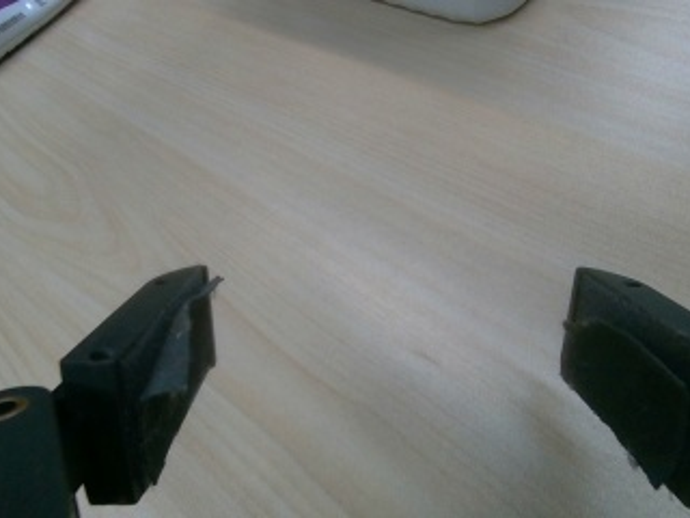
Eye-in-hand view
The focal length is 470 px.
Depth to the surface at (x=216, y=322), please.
0.153 m.
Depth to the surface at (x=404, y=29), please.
0.210 m.
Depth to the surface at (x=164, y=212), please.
0.183 m.
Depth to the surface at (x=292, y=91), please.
0.203 m.
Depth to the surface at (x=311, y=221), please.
0.165 m.
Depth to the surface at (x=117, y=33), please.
0.261 m.
